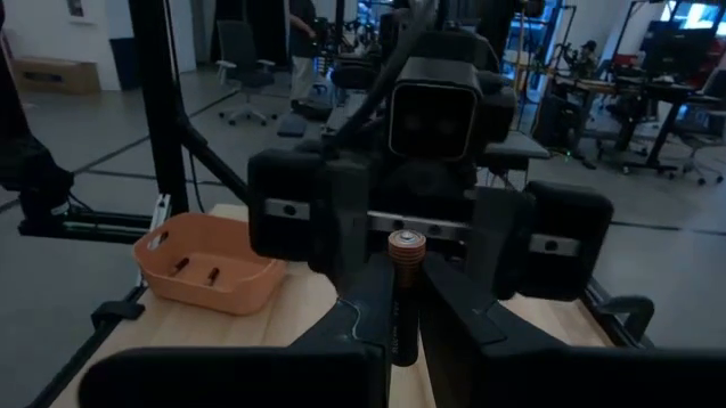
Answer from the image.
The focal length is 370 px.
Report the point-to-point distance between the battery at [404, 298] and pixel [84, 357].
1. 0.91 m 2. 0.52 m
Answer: 2.
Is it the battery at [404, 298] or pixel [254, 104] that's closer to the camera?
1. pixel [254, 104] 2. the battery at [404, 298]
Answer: 2.
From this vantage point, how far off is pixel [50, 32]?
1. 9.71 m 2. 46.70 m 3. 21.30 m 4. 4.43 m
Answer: 4.
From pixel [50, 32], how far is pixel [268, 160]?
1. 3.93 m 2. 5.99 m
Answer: 2.
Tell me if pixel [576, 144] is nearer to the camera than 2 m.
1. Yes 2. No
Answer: 2.
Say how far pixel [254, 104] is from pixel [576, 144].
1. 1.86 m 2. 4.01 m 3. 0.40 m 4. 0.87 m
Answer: 2.
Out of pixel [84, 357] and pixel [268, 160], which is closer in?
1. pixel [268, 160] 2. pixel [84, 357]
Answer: 1.
